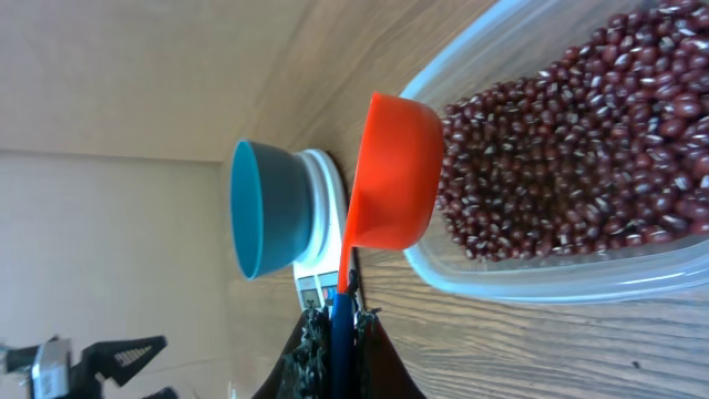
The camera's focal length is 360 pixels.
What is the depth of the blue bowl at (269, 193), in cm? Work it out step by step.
Actual size ≈ 14.0 cm
Edge pixels: (264, 144), (277, 270)
Size in pixels = sqrt((277 - 264)^2 + (270 - 144)^2) = 127 px
Depth = focal length * actual size / size in pixels = 360 * 14.0 / 127 = 39.7 cm
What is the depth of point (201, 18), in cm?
52.5
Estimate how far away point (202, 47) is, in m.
0.592
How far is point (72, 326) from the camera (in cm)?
92.9
